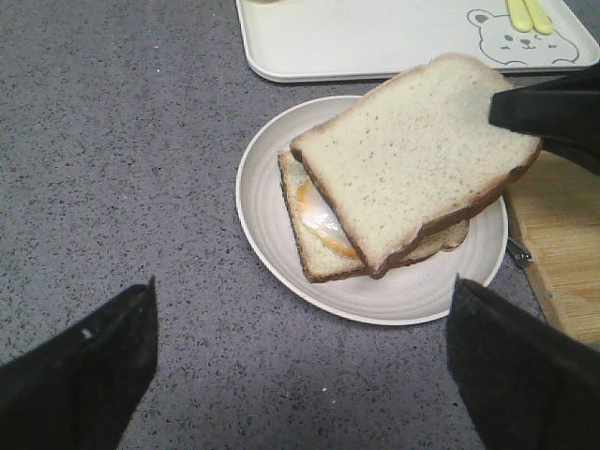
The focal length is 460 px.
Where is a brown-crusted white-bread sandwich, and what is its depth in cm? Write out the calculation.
Pixel: (411, 161)
Edge pixels: (333, 210), (488, 112)
Size in the image = √((488 - 333)² + (210 - 112)²) = 183 px
Real size ≈ 11.4 cm
Distance = focal length · real size / size in the image = 460 · 11.4 / 183 = 28.7 cm
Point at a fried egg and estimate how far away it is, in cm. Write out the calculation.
Pixel: (320, 219)
Edge pixels: (298, 189), (346, 256)
Size in the image = √((346 - 298)² + (256 - 189)²) = 82 px
Real size ≈ 5.9 cm
Distance = focal length · real size / size in the image = 460 · 5.9 / 82 = 33.1 cm
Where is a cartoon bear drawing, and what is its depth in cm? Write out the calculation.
Pixel: (507, 46)
Edge pixels: (479, 31), (573, 61)
Size in the image = √((573 - 479)² + (61 - 31)²) = 99 px
Real size ≈ 10.1 cm
Distance = focal length · real size / size in the image = 460 · 10.1 / 99 = 46.9 cm
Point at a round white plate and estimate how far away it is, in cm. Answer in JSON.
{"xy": [413, 294], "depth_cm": 31.6}
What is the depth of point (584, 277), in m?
0.329
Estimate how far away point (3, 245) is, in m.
0.307
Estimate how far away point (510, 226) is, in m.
0.356
